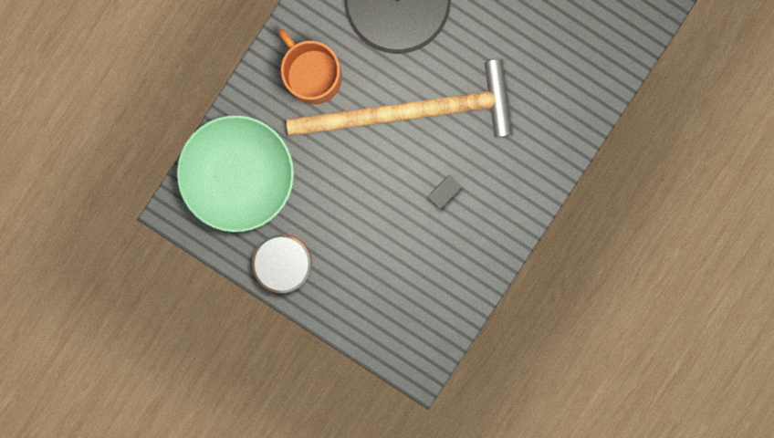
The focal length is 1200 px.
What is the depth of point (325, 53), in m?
1.757
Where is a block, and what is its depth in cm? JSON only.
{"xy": [444, 192], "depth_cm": 173.5}
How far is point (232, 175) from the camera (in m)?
1.765
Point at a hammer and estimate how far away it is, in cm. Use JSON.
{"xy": [420, 109], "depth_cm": 174.2}
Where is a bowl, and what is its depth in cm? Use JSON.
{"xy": [235, 173], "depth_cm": 176.5}
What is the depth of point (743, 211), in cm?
264.7
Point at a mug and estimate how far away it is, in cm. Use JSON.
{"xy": [310, 70], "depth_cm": 176.2}
